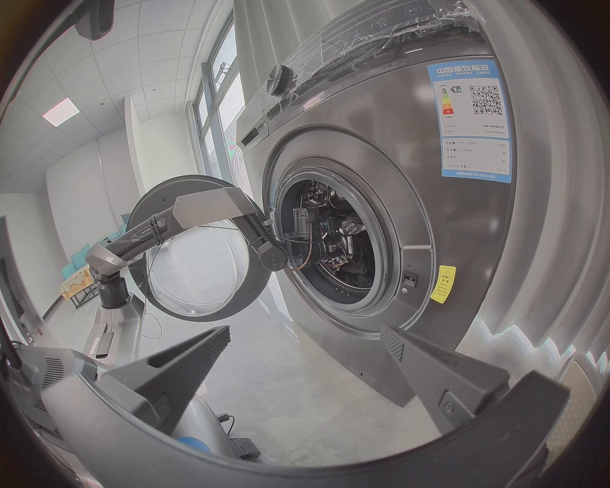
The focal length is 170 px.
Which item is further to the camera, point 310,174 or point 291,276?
point 291,276

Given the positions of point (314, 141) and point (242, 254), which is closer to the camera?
point (314, 141)

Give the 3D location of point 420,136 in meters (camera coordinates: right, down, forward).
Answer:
(0.110, -0.103, 0.122)

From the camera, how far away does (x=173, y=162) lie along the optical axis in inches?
105.66

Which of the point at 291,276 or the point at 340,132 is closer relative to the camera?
the point at 340,132

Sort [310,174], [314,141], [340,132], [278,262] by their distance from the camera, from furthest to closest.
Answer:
[278,262], [310,174], [314,141], [340,132]

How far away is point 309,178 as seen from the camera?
0.915 feet

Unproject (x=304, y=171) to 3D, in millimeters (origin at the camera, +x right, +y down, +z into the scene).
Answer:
(-2, -130, 283)

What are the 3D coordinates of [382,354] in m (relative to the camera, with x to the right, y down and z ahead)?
(0.165, 0.239, 0.297)

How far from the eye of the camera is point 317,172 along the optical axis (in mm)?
257

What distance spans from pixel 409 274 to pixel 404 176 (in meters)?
0.127

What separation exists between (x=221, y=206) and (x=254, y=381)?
2.001 feet

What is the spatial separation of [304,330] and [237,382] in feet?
1.129

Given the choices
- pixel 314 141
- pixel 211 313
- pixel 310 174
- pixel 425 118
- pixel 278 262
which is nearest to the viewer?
pixel 425 118

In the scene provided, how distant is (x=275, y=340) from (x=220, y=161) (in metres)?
2.562

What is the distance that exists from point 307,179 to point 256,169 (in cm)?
21.6

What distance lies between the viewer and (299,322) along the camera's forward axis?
2.190 feet

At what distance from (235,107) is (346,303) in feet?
7.676

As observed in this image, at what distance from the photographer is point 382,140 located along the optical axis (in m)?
0.153

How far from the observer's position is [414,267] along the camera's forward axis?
0.620ft

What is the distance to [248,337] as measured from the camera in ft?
2.215

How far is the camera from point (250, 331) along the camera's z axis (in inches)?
27.77

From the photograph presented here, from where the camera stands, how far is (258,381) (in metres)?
0.479
